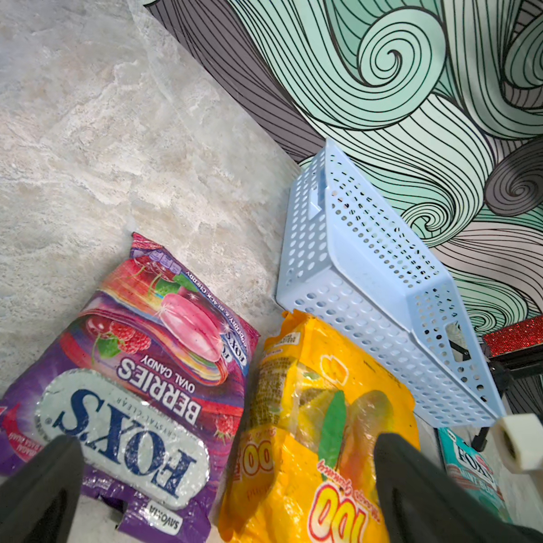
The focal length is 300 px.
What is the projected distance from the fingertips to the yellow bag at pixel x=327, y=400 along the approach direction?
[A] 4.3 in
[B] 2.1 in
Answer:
[A]
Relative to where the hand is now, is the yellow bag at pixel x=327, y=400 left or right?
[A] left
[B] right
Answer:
[B]
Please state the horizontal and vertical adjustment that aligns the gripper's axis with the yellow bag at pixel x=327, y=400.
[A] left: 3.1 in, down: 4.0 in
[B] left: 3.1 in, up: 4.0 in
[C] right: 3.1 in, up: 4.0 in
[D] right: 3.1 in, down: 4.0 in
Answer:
[D]
